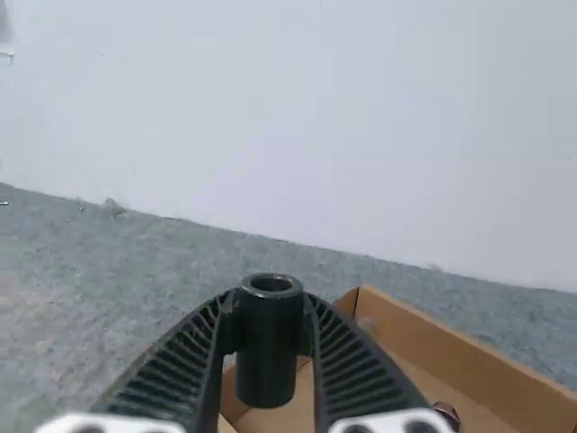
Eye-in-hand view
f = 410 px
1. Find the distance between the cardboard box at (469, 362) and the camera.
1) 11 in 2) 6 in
1
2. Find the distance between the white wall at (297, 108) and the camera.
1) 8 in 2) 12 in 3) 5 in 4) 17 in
4
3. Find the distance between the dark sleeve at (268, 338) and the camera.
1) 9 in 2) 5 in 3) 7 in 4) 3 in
2
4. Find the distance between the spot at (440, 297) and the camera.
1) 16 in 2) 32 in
1
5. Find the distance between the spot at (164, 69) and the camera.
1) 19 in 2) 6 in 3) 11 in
1
